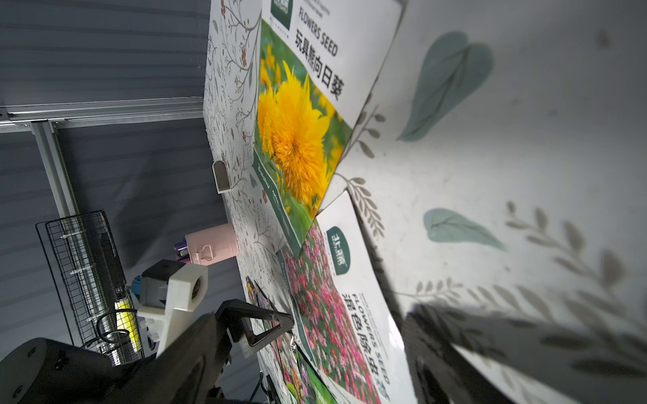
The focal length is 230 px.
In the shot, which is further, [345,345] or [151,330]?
[151,330]

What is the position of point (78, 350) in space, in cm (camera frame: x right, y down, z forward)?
(-19.6, 11.9, 18.9)

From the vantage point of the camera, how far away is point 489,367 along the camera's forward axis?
0.223 ft

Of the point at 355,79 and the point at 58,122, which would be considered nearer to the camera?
the point at 355,79

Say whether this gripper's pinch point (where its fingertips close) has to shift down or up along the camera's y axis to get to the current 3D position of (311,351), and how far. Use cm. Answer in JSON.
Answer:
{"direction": "down", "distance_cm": 9.3}

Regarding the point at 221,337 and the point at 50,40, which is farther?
the point at 50,40

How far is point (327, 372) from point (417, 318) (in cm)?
15.7

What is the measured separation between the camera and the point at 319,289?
17.3 centimetres

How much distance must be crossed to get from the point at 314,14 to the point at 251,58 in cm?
10.7

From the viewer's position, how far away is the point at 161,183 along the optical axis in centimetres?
66.9

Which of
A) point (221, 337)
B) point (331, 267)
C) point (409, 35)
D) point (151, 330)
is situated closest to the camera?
point (409, 35)

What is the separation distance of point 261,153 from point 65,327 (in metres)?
0.772

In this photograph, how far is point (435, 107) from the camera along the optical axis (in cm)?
6.6

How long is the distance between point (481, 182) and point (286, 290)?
0.240m

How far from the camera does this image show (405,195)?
0.269 feet

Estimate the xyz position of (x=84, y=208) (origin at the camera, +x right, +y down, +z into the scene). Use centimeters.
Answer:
(-60.2, 2.7, 59.6)

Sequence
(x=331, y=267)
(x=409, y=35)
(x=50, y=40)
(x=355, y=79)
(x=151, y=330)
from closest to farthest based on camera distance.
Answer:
1. (x=409, y=35)
2. (x=355, y=79)
3. (x=331, y=267)
4. (x=151, y=330)
5. (x=50, y=40)

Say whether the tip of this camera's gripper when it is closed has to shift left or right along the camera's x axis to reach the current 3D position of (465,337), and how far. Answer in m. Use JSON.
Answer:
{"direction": "right", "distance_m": 0.049}

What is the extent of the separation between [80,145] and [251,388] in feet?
2.922

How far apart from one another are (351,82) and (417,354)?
0.319 ft

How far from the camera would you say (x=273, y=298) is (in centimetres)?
34.1

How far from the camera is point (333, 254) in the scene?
141 millimetres

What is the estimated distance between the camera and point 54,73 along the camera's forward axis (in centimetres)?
42.7

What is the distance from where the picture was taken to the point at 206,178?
2.356 feet

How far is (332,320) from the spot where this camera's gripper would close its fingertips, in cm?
7.6

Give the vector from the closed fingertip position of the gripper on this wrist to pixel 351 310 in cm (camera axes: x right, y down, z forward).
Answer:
(2.2, 1.2, 4.0)

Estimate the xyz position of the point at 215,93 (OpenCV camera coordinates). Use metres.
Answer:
(-0.169, -0.169, 0.392)
